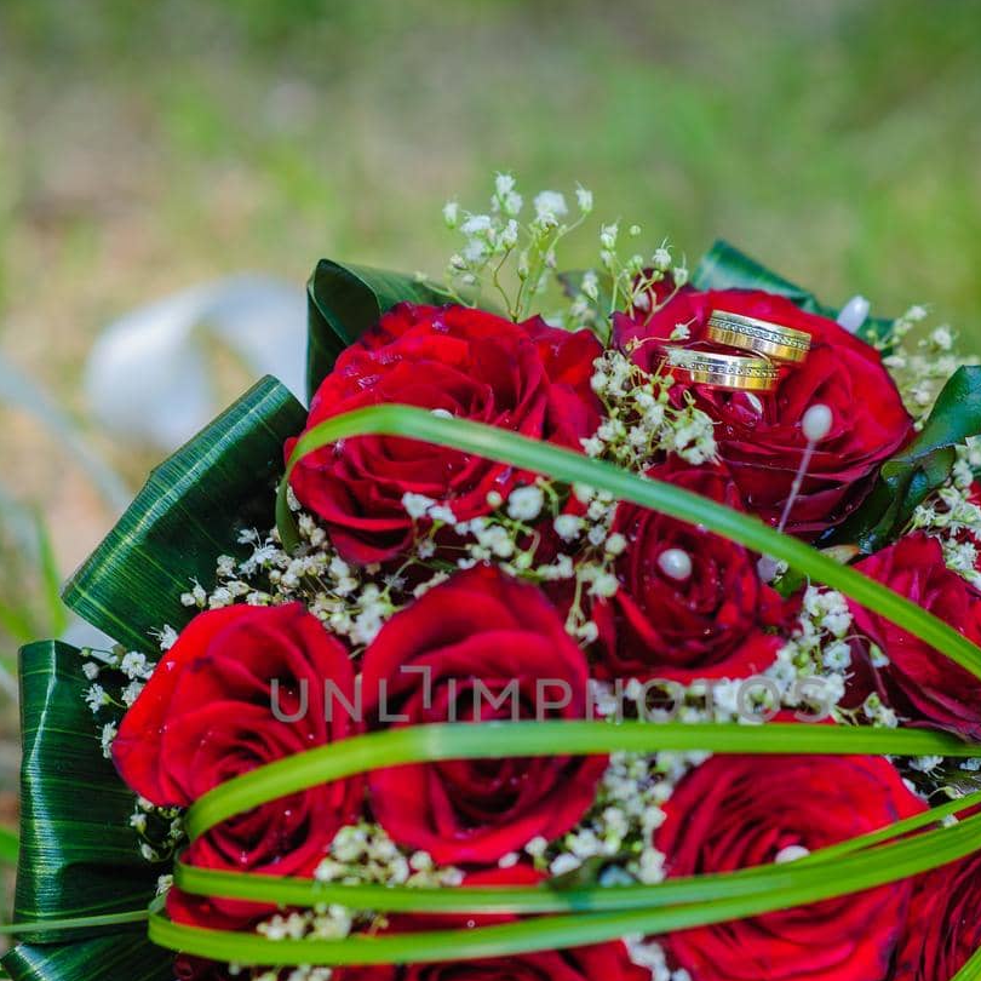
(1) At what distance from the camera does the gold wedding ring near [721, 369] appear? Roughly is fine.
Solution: 40 centimetres.
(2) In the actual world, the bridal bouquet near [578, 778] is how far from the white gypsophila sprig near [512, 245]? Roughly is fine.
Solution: 12 centimetres.
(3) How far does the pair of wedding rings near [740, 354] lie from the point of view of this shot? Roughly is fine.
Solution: 40 centimetres.
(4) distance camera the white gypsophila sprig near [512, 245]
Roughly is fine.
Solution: 42 centimetres.
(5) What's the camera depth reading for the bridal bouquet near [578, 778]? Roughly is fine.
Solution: 36 centimetres.
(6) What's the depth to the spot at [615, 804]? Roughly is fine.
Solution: 38 centimetres.
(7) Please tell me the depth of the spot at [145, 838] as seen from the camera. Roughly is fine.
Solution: 41 centimetres.
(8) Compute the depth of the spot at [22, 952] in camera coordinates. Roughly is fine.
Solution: 40 centimetres.
